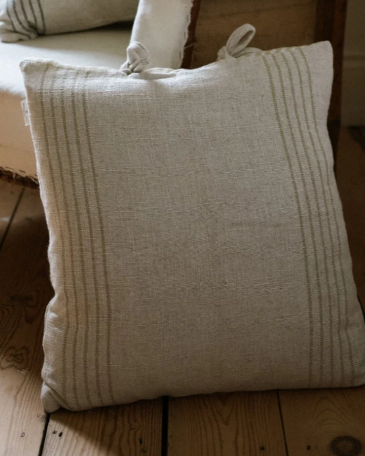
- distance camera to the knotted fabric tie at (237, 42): 1099 millimeters
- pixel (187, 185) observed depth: 1023 millimeters
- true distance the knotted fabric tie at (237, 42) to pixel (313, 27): 295 millimeters
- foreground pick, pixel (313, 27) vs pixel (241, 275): Pixel (241, 275)
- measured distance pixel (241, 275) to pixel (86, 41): 555 millimeters
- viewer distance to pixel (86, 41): 1358 millimeters
